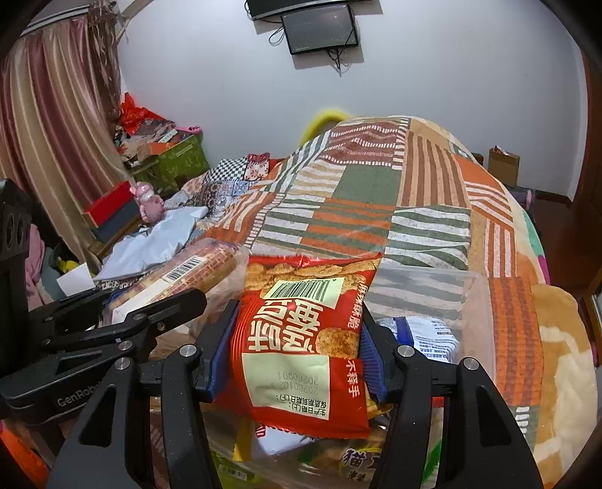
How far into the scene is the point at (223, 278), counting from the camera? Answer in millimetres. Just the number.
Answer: 156
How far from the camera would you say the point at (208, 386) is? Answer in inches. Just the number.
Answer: 2.4
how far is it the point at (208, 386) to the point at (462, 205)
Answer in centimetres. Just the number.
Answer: 38.4
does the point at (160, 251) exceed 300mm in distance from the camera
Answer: Yep
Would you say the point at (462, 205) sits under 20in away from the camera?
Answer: Yep
